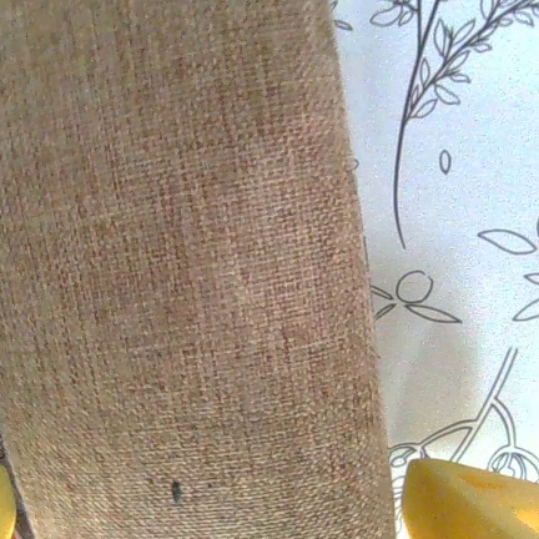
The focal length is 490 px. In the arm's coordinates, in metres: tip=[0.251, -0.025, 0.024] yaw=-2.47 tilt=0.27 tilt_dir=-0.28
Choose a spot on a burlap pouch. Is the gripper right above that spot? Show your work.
Burlap pouch: pixel (162, 300)
Where the gripper would land: (208, 484)
Gap right in the image ≈ -0.005 m
Gap up in the image ≈ 0.039 m
Image right, in the arm's axes = (cos(yaw), sin(yaw)) = (cos(-2.47), sin(-2.47)) = (-0.783, -0.622)
Image up, in the arm's axes = (-sin(yaw), cos(yaw)) = (0.622, -0.783)
Move = gap right · image right + gap up · image up = -0.005 · (-0.783, -0.622) + 0.039 · (0.622, -0.783) = (0.028, -0.027) m
Target = tip + move = (0.251, -0.025) + (0.028, -0.027) = (0.279, -0.052) m
Distance to move = √(0.028² + (-0.027)²) = 0.039 m
Lined up (within 0.02 m)? 0.039 ≥ 0.02, so no
